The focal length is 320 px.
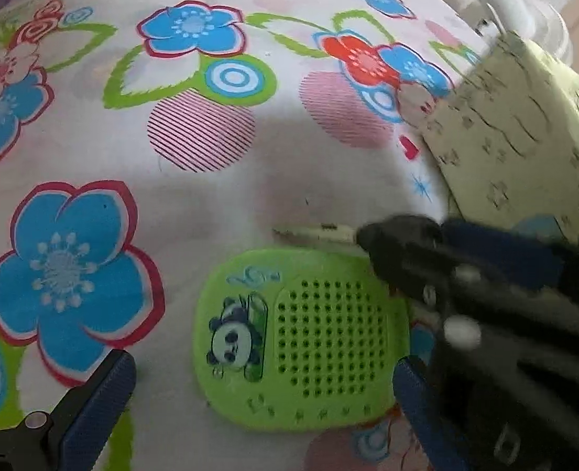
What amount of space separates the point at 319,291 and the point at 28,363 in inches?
5.08

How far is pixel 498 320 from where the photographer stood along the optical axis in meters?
0.046

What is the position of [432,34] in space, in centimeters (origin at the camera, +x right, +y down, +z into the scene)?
(15.7, -21.9, 27.4)

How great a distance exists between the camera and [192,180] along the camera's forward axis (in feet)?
0.465

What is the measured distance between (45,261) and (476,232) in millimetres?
179

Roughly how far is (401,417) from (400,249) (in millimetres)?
82

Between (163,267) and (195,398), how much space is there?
54 millimetres

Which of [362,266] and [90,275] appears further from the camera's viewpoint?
[362,266]

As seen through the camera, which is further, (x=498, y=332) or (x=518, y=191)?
(x=518, y=191)

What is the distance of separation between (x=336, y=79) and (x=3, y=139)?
210mm

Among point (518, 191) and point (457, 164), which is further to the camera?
point (457, 164)

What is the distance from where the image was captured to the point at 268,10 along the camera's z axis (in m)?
0.214

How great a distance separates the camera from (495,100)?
128 millimetres

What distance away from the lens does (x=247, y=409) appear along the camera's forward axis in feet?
0.346

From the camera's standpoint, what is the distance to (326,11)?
0.765 feet

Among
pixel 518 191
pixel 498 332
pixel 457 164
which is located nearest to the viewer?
pixel 498 332

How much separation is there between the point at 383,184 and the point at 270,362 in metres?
0.110

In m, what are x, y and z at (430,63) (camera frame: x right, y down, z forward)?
(0.130, -0.156, 0.241)

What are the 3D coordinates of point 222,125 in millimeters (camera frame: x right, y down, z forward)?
(-33, -57, 156)

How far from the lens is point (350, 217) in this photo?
15.5cm

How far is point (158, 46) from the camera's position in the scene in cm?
17.2

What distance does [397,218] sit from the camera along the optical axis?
127 mm

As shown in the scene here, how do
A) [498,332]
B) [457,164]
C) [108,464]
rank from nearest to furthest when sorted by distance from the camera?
[498,332], [108,464], [457,164]
